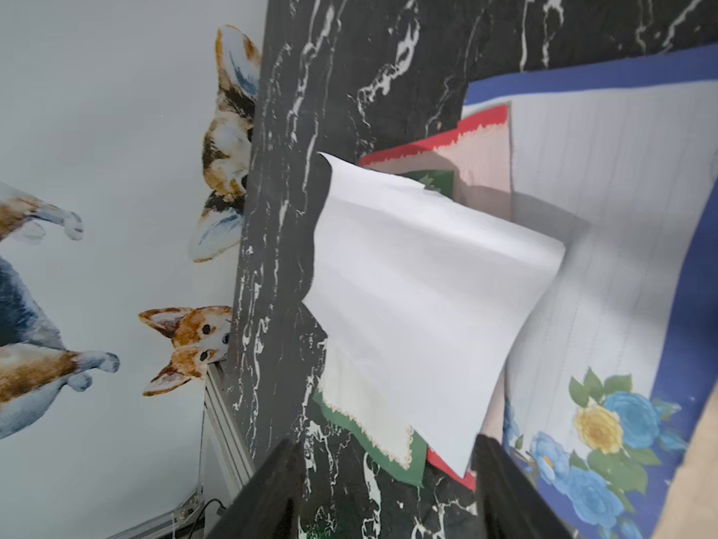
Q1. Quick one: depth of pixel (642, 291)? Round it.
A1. 0.11 m

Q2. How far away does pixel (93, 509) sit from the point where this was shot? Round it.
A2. 0.61 m

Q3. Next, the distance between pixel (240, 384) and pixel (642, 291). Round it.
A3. 0.47 m

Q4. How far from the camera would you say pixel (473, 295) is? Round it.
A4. 0.16 m

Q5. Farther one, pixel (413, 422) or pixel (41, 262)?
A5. pixel (41, 262)

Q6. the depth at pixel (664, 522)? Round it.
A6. 0.10 m

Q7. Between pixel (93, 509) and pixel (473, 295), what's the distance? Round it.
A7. 0.75 m

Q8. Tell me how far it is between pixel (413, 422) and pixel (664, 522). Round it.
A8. 0.11 m

